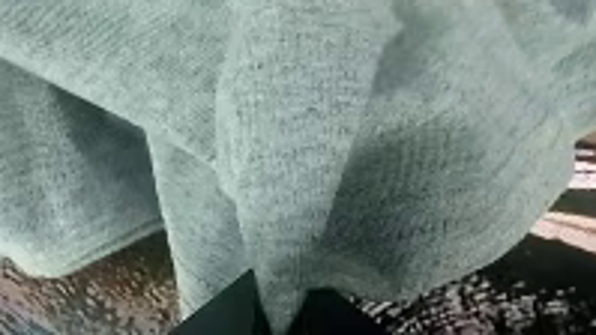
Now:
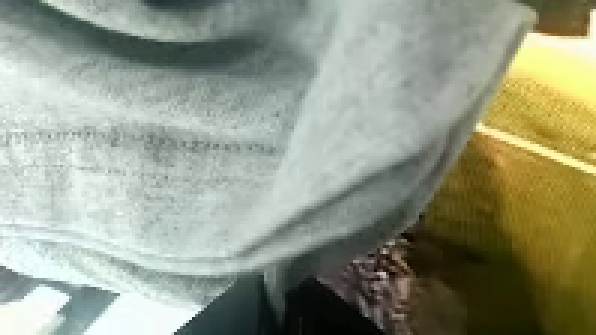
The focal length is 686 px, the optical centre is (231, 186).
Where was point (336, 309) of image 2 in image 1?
on the gripper
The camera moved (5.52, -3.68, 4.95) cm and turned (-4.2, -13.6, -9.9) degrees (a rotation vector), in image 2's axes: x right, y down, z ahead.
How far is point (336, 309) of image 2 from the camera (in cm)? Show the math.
In image 1: it moves with the camera, so can't triangulate
Depth ≈ 13.4 cm
